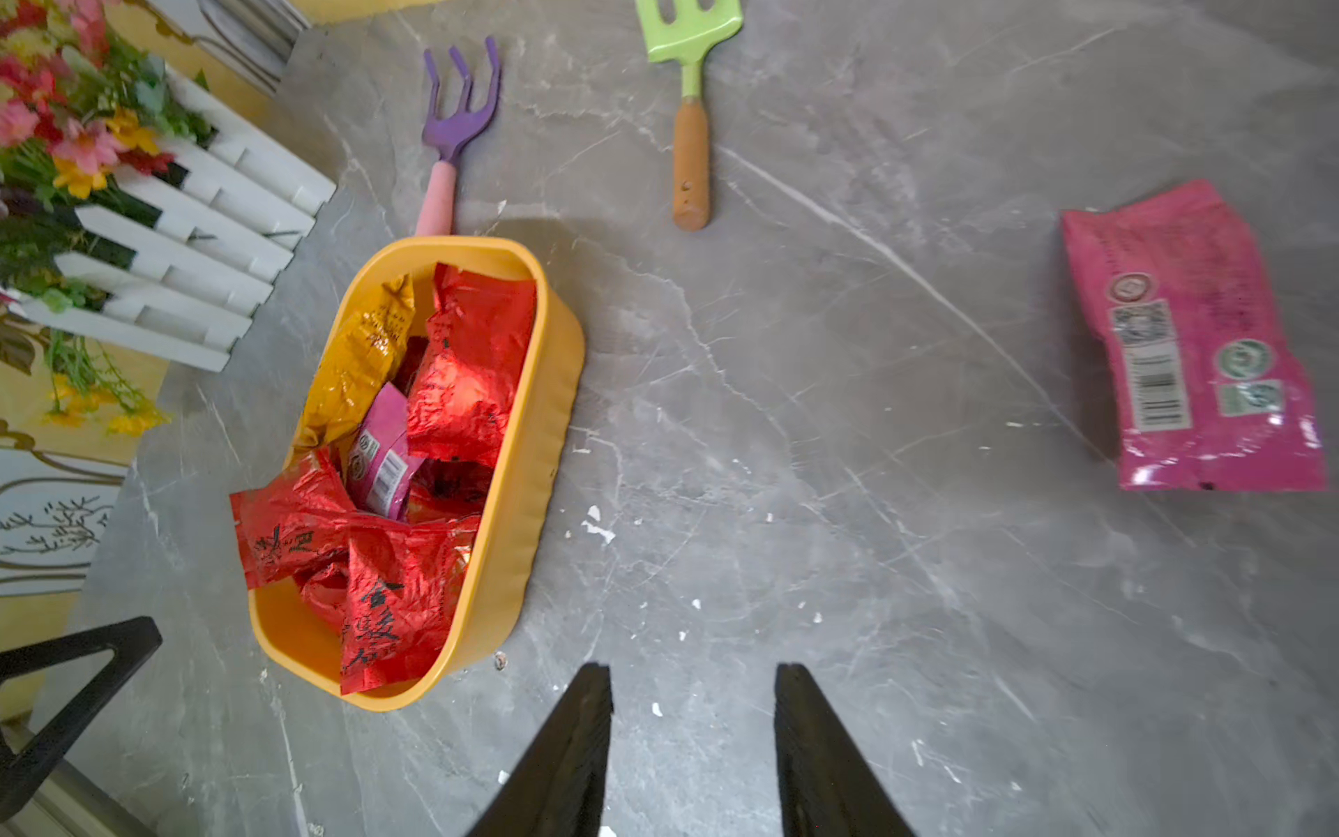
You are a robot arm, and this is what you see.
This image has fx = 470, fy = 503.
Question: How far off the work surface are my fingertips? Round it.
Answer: approx. 6 inches

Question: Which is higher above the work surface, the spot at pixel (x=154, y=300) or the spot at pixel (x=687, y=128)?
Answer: the spot at pixel (x=154, y=300)

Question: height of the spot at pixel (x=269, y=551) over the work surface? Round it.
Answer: approx. 3 inches

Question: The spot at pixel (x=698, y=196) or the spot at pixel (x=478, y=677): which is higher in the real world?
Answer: the spot at pixel (x=698, y=196)

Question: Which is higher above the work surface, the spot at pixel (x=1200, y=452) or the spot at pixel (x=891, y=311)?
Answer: the spot at pixel (x=1200, y=452)

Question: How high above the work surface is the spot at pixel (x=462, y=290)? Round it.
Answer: approx. 3 inches

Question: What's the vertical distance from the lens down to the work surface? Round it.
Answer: approx. 10 inches

